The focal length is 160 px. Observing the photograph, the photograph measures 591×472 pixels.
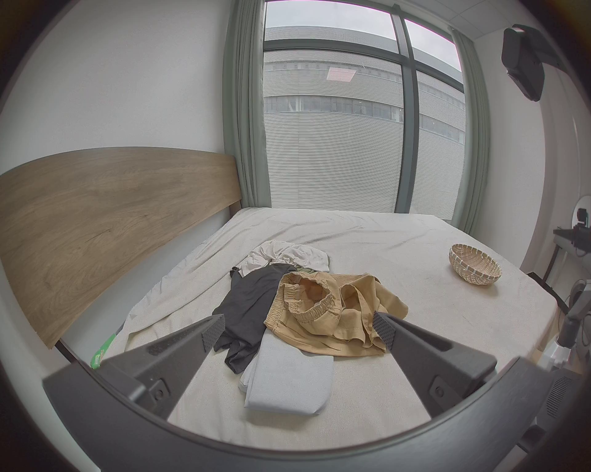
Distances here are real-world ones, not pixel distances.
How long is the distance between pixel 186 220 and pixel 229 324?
58.5 cm

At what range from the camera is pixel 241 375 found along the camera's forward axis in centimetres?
22.5

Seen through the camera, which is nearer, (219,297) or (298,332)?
(298,332)

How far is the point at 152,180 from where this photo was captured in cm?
46.2

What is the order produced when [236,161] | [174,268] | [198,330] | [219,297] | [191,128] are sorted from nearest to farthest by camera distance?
[198,330] < [219,297] < [174,268] < [191,128] < [236,161]

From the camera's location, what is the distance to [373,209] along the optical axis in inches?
58.98

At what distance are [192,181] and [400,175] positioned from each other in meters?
1.739

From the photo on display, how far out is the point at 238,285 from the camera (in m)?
0.440

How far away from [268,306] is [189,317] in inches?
8.84

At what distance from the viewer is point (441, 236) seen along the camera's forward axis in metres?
0.852

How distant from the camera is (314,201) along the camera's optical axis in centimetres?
147.6

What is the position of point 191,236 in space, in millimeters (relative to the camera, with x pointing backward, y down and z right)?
(-753, 0, -544)

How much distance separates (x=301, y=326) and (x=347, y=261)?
0.381m

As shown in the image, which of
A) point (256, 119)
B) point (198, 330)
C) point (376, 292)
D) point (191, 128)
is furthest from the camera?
point (256, 119)

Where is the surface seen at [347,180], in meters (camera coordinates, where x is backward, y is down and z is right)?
(-1.403, -0.523, 0.485)

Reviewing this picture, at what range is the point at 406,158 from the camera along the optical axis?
4.090ft

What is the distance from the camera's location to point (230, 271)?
54.3 cm

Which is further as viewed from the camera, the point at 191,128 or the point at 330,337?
the point at 191,128

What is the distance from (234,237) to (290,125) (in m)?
1.102

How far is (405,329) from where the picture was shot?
6.5cm

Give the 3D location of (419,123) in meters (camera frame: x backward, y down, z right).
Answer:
(-1.050, -1.058, 1.155)

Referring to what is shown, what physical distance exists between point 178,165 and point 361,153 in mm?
1423
